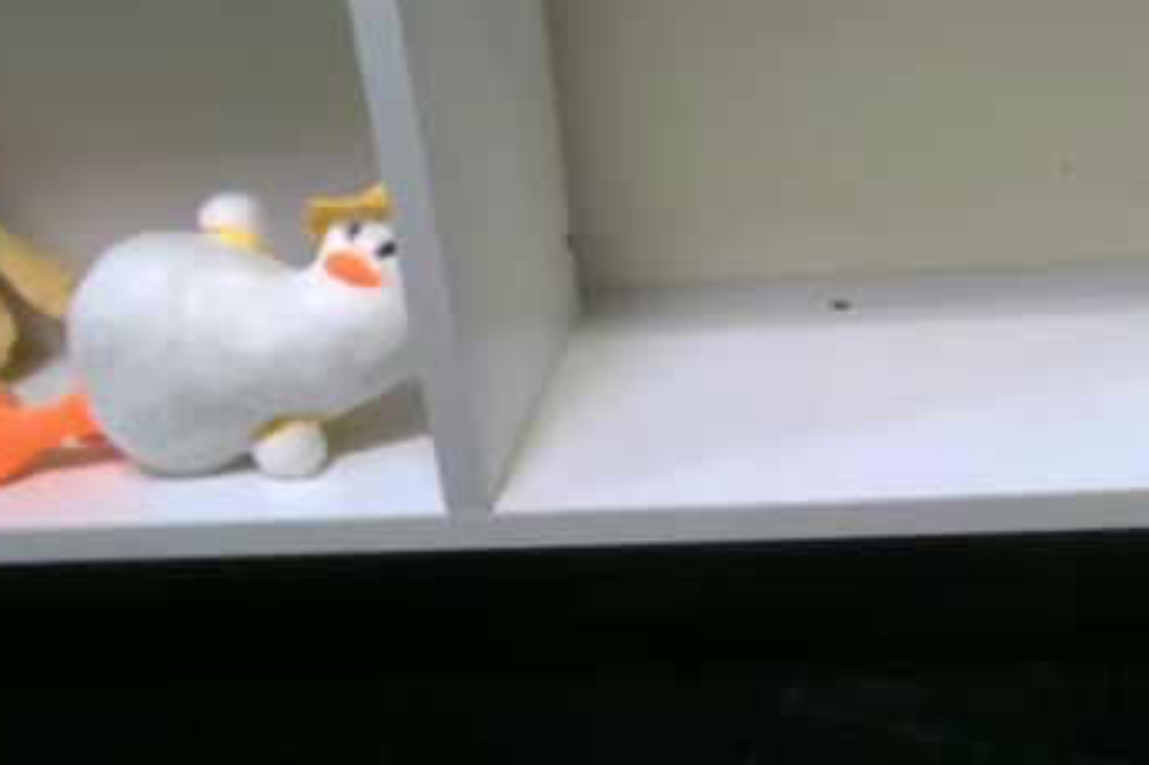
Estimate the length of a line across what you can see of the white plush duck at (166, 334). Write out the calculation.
Real size: about 7.5 cm
Opposite edges: (162, 234), (172, 471)
Apparent size = sqrt((172 - 162)^2 + (471 - 234)^2) = 237 px
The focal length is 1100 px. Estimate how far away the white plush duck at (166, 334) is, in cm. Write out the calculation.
Depth = focal length * real size / apparent size = 1100 * 7.5 / 237 = 34.8 cm
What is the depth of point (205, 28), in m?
0.428
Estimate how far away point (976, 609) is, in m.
0.400
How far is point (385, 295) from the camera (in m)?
0.333
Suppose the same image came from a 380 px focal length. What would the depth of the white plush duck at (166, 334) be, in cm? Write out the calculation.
Depth = focal length * real size / apparent size = 380 * 7.5 / 237 = 12.0 cm
